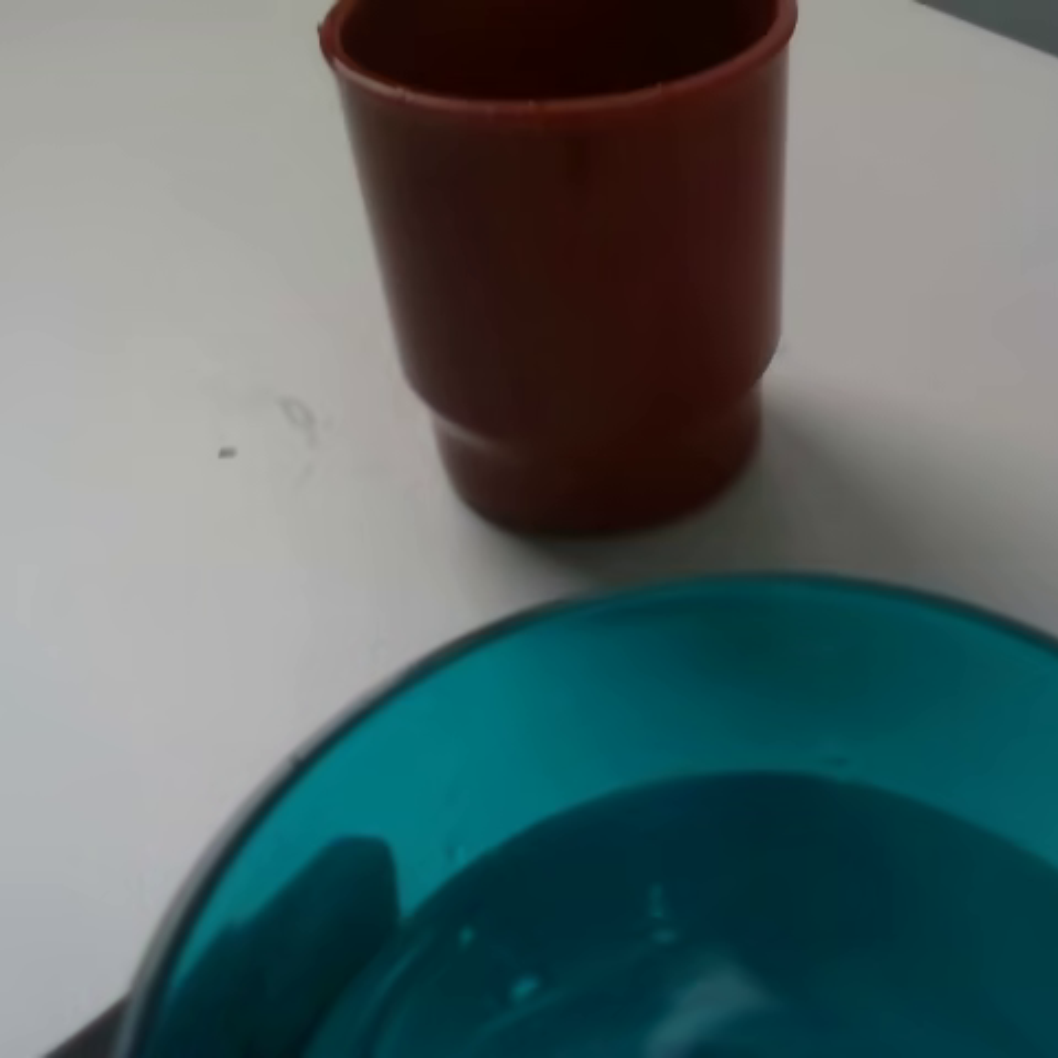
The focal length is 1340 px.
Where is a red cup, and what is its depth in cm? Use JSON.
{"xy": [571, 159], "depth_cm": 20.4}
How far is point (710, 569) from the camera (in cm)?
25.9
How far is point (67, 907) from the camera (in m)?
0.21
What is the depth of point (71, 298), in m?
0.34
